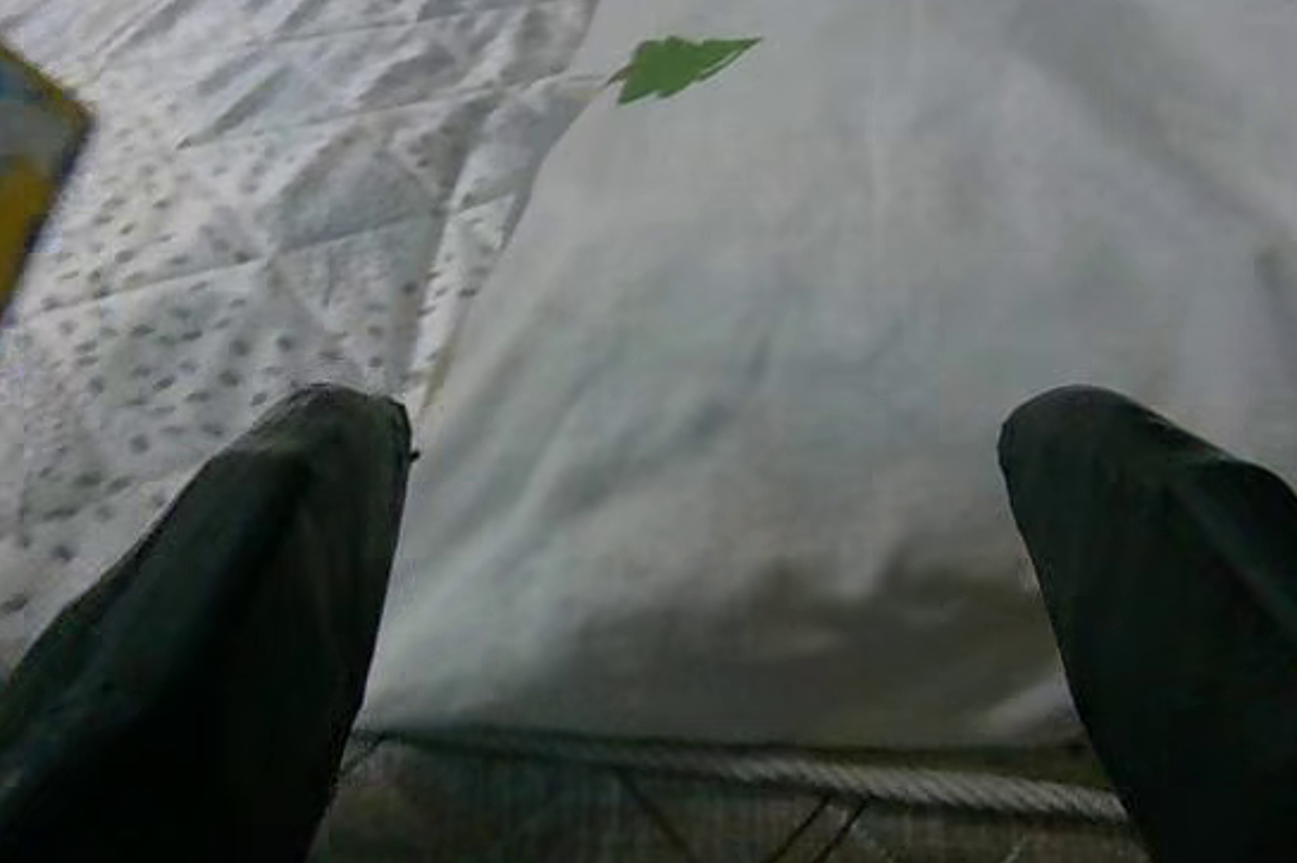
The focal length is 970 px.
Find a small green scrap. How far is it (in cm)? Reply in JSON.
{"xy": [663, 67], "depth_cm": 31.7}
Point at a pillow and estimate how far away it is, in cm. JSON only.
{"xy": [981, 118], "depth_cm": 25.9}
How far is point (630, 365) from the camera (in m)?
0.243
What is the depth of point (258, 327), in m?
0.392
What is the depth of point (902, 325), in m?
0.232
